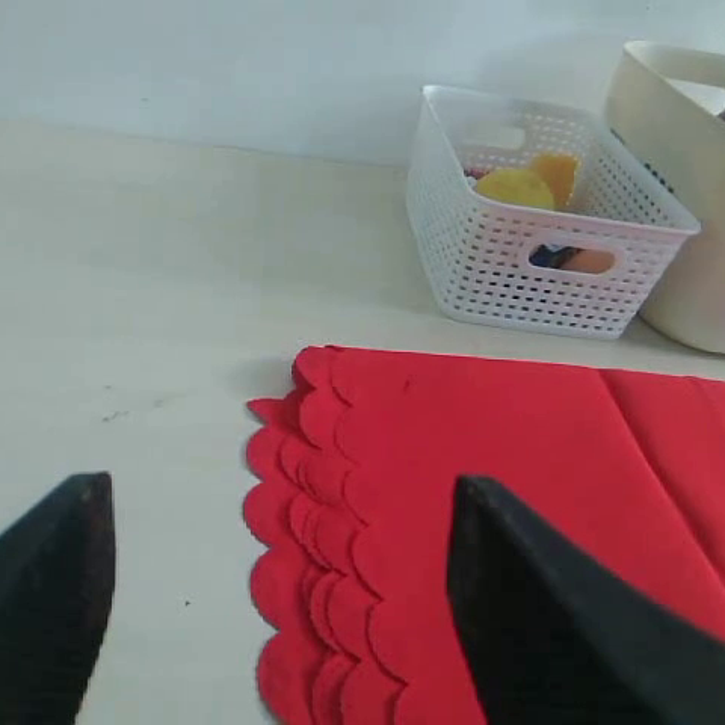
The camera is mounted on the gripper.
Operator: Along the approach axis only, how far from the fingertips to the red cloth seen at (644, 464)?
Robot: 9.6 inches from the fingertips.
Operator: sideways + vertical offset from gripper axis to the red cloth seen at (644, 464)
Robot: It's 7.5 inches right and 5.2 inches down.
